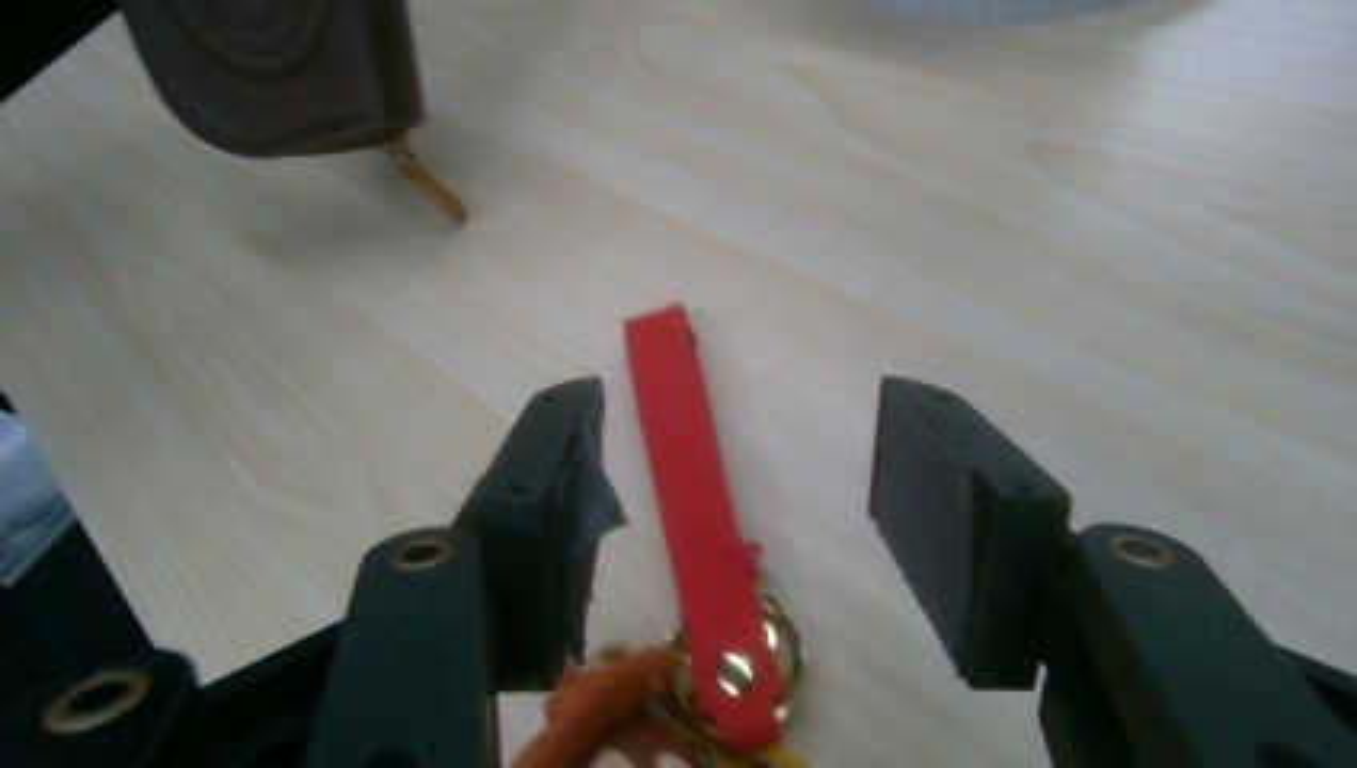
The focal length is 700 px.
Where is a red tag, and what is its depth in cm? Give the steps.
Pixel: (715, 564)
Edge pixels: (668, 538), (734, 524)
Size in the image = sqrt((734 - 668)^2 + (538 - 524)^2) = 67 px
Physical size: about 1.5 cm
Distance = focal length * physical size / size in the image = 700 * 1.5 / 67 = 15.7 cm
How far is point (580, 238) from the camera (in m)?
0.225
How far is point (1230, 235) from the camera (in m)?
0.166
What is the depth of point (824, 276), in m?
0.192
